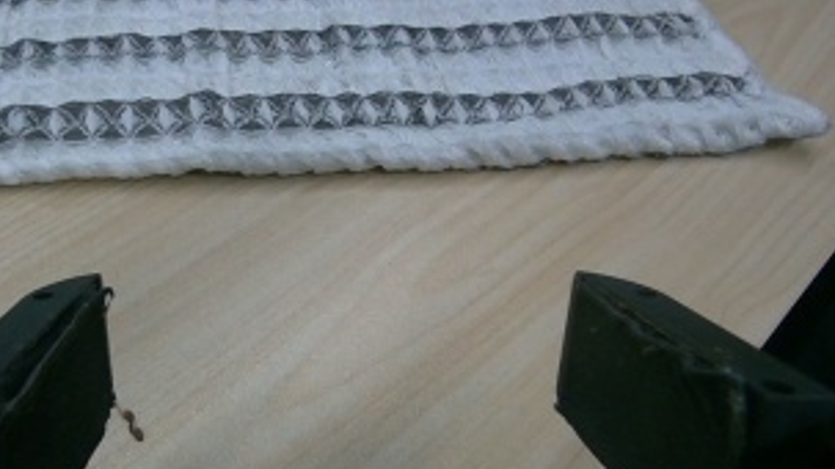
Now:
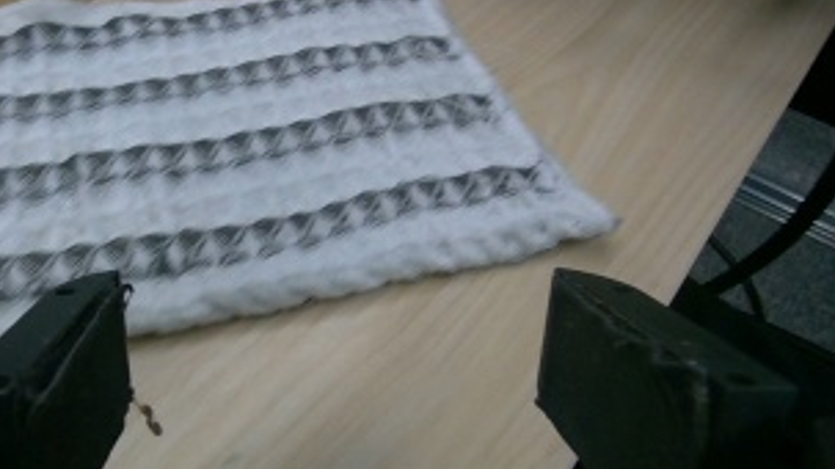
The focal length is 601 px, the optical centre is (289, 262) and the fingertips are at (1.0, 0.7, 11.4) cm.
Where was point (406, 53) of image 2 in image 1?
out of view
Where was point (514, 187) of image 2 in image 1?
[724, 91]
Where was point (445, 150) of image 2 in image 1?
[656, 56]
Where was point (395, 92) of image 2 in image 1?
[606, 6]
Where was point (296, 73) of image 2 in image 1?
out of view
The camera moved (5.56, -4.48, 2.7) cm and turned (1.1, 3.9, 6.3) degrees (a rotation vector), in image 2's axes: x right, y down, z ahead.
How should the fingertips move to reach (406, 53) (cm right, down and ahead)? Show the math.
In image 1: out of view, so can't triangulate
Depth by eye ≈ 21.7 cm
Right of the camera = (x - centre x) × depth / focal length = (406 - 289) × 21.7 / 601 = 4.2 cm
Down from the camera = (y - centre y) × depth / focal length = (53 - 262) × 21.7 / 601 = -7.5 cm
From the fingertips = (right, down, depth) - fingertips = (4.2, -7.5, 21.7) - (1.0, 0.7, 11.4) = (3.2, -8.2, 10.3) cm
If I closed now, would that point be between the fingertips? no
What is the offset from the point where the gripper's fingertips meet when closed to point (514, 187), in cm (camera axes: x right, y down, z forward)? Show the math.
In image 1: (724, 91)
Lens distortion: small
Without the rotation = (724, 91) rotated by (-1.1, -3.9, -6.3) degrees = (643, 68)
Disparity in x = 643 - 514 = 129 px
Pixels from centre = 643 - 289 = 354 px
Depth = (focal length × move right - pixels from centre × move ahead) / disparity = (601 × 5.56 - 354 × 2.7) / 129 = (3341.56 - 955.8) / 129 = 2385.76 / 129 = 18.5 cm
Right of the camera = (x - centre x) × depth / focal length = (514 - 289) × 18.5 / 601 = 6.9 cm
Down from the camera = (y - centre y) × depth / focal length = (187 - 262) × 18.5 / 601 = -2.3 cm
From the fingertips = (right, down, depth) - fingertips = (6.9, -2.3, 18.5) - (1.0, 0.7, 11.4) = (5.9, -3.0, 7.1) cm
If I closed now, would that point be between the fingertips? no
